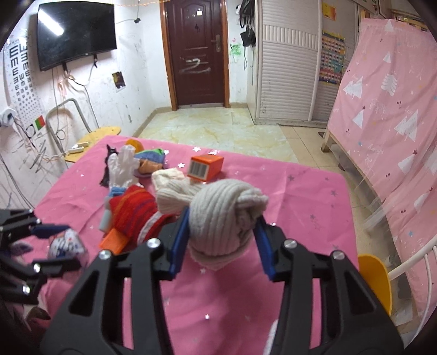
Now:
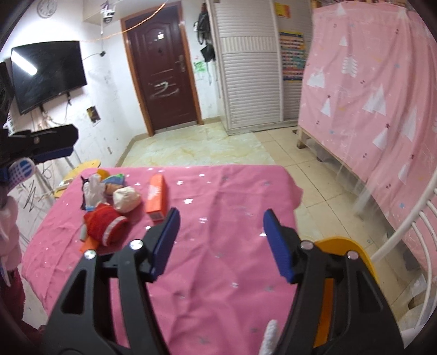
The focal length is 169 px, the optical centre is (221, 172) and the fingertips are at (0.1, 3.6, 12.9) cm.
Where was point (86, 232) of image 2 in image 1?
[111, 222]
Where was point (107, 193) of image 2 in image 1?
[140, 171]
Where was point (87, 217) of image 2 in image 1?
[114, 204]
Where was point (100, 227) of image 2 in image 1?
[135, 221]
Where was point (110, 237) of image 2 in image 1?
[148, 235]
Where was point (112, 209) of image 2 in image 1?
[150, 195]
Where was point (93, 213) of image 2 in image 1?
[124, 199]
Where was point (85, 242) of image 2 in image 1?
[107, 234]
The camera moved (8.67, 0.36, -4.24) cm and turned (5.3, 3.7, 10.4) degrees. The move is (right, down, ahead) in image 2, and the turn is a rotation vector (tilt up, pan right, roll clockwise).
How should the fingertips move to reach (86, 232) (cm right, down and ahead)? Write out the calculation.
Same point in image 1: (111, 222)
Lens distortion: too large to triangulate
Estimated depth ≈ 18.1 cm
Right of the camera ≈ -20.3 cm
Down from the camera ≈ 9.1 cm
Offset = (right, down, depth) - fingertips = (-20.3, 9.1, 18.1) - (0.1, 3.6, 12.9) = (-20.4, 5.5, 5.2) cm
Between the fingers? no
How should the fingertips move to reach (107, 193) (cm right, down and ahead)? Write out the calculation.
Same point in image 1: (140, 171)
Lens distortion: too large to triangulate
Estimated depth ≈ 27.4 cm
Right of the camera ≈ -22.5 cm
Down from the camera ≈ 4.1 cm
Offset = (right, down, depth) - fingertips = (-22.5, 4.1, 27.4) - (0.1, 3.6, 12.9) = (-22.6, 0.5, 14.5) cm
Between the fingers? no
